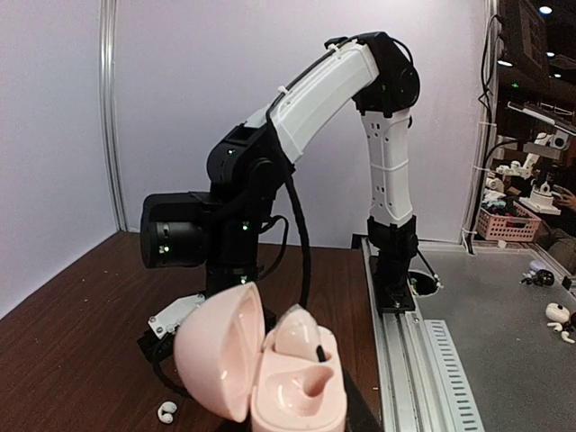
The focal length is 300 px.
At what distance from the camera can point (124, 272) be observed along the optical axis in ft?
1.952

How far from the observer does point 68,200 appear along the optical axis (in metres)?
0.628

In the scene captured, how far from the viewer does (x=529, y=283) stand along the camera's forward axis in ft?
1.781

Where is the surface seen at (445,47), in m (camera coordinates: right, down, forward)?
(0.354, -0.420, 0.569)

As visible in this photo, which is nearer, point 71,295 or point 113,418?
point 113,418

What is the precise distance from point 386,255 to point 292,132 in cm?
32.7

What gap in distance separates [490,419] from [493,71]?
703mm

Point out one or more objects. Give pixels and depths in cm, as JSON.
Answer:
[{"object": "charging case", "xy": [292, 388], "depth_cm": 6.4}]

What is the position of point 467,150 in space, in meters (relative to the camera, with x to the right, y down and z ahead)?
(0.426, -0.185, 0.654)

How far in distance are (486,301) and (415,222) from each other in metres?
0.229

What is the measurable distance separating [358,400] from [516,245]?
92.5 cm

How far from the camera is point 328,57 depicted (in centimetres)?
33.0

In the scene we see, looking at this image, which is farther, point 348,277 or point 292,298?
point 348,277

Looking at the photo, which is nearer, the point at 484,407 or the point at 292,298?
the point at 484,407

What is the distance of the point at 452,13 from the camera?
0.531 metres

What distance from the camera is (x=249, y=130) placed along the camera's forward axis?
11.67 inches

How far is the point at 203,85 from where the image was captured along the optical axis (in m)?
0.688

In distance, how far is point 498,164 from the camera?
3.291ft
